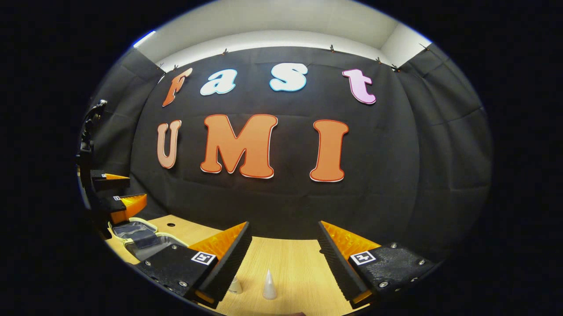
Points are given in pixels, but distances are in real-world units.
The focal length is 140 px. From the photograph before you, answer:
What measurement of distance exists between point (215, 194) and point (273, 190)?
0.277m

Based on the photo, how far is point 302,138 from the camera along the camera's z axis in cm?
54.5

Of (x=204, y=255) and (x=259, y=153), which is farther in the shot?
(x=259, y=153)

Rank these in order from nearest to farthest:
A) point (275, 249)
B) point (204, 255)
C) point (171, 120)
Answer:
point (204, 255) → point (275, 249) → point (171, 120)

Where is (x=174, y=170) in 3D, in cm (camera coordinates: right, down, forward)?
(-57.3, 5.1, 57.4)

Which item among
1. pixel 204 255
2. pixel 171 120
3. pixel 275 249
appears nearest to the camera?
pixel 204 255

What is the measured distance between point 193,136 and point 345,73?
82.1 centimetres

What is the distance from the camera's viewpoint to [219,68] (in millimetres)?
562

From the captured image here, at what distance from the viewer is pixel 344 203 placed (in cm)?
56.2

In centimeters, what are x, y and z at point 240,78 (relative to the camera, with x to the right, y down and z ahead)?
(-21.1, -46.4, 55.3)

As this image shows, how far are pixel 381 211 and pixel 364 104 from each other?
608mm

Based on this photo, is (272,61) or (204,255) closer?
(204,255)

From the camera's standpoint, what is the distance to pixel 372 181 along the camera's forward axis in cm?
54.6

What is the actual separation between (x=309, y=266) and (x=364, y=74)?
3.441 feet

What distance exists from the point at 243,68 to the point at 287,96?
326mm

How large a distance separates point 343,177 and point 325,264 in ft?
1.388

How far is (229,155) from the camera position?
1.809 feet

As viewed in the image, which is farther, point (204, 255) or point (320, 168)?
point (320, 168)

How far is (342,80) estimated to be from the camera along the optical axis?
526mm

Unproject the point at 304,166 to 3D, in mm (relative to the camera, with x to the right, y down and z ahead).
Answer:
(82, 21, 551)

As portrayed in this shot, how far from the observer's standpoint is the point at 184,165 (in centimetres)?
56.8

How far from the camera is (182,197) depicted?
1.927ft

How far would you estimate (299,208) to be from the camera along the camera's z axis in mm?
571
